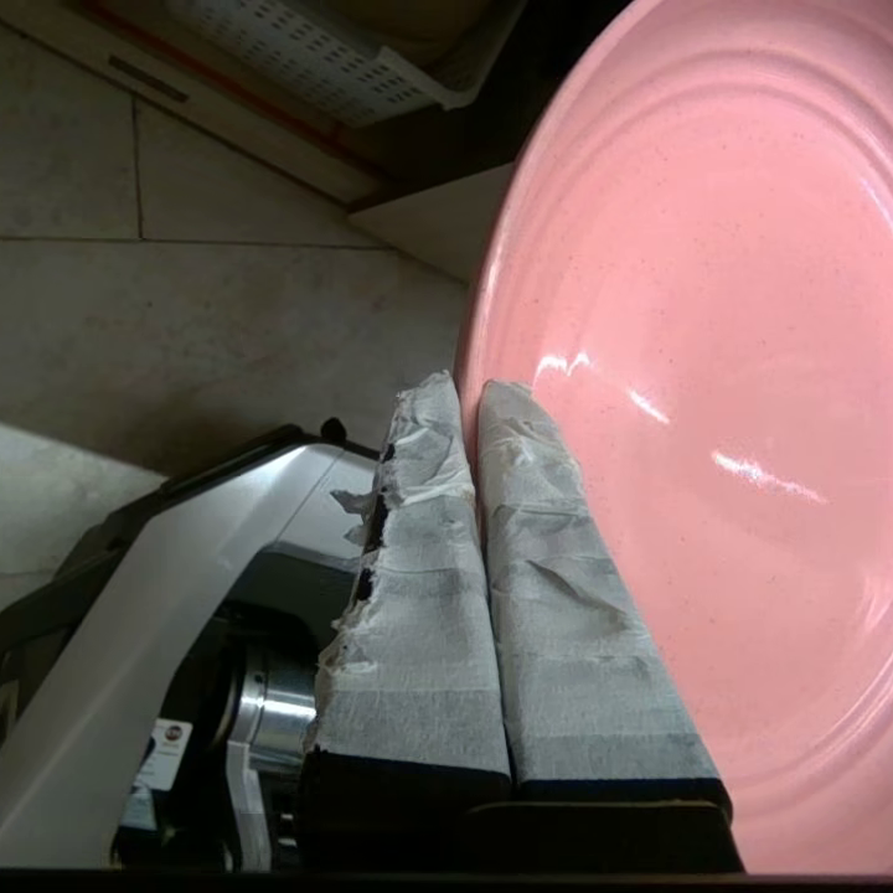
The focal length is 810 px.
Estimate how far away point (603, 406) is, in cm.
16.2
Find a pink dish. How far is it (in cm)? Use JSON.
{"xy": [781, 314], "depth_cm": 17.9}
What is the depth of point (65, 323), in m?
0.78
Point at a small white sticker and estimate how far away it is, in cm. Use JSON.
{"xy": [170, 733], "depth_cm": 65.9}
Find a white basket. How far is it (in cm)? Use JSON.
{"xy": [292, 39], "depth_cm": 64.7}
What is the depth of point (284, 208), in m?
0.85
